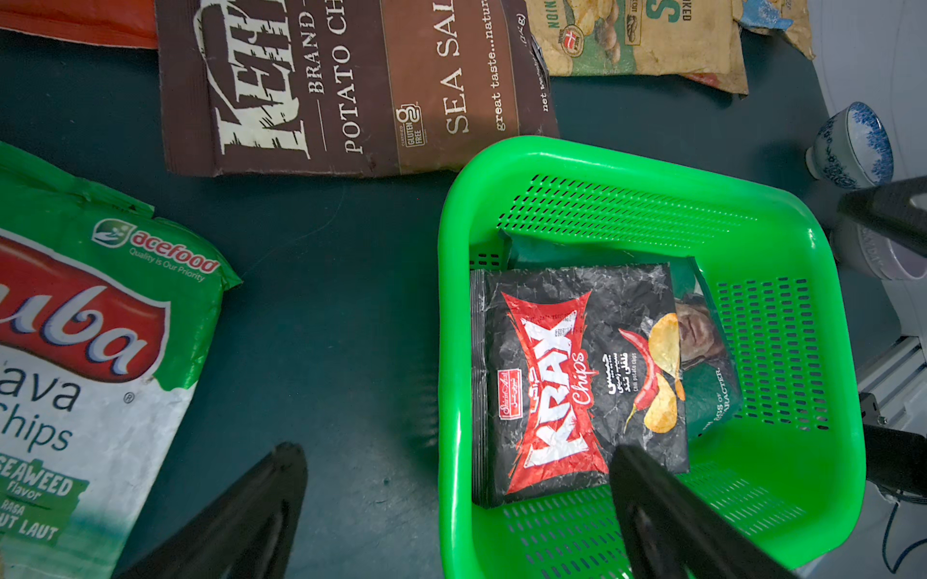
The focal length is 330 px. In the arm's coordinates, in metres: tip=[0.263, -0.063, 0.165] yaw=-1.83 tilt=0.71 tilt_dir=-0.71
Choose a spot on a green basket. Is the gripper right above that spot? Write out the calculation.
Green basket: at (777, 473)
Going straight down, the gripper lands at: (384, 388)
Offset right in the image ≈ 0.341 m
Offset up in the image ≈ -0.080 m
Image right, in the arm's axes = (cos(yaw), sin(yaw)) = (cos(-1.83), sin(-1.83)) = (-0.256, -0.967)
Image up, in the arm's axes = (-sin(yaw), cos(yaw)) = (0.967, -0.256)
Move = offset right × image right + offset up × image up = 0.341 × (-0.256, -0.967) + (-0.080) × (0.967, -0.256) = (-0.165, -0.309) m
Goal = tip + move = (0.263, -0.063) + (-0.165, -0.309) = (0.098, -0.372) m
Distance to move = √((-0.165)² + (-0.309)²) = 0.350 m
Lined up (within 0.02 m)? 0.350 ≥ 0.02, so no
